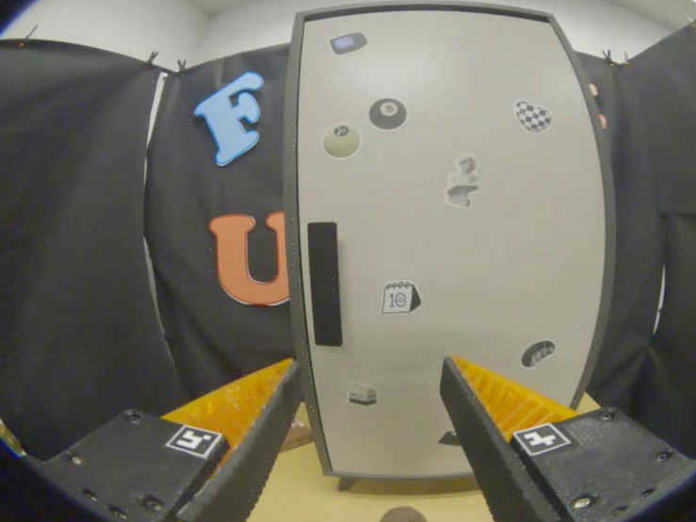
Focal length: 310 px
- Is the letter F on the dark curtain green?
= No, the letter F is blue.
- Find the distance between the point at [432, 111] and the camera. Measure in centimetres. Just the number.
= 28.3
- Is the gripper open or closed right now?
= It's open
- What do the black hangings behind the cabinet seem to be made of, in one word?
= Fabric
